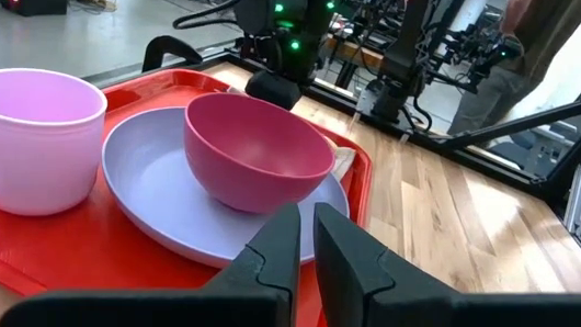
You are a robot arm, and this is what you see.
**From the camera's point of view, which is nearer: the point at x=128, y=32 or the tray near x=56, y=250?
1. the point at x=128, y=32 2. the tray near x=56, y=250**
2

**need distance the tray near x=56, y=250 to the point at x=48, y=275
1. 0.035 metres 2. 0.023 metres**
2

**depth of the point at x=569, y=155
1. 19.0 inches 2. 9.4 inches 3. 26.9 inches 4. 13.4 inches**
3

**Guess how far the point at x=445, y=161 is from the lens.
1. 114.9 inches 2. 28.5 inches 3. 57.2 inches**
2

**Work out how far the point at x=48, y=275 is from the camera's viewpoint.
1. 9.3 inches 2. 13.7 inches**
1

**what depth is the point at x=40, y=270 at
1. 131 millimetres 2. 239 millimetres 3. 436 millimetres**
2

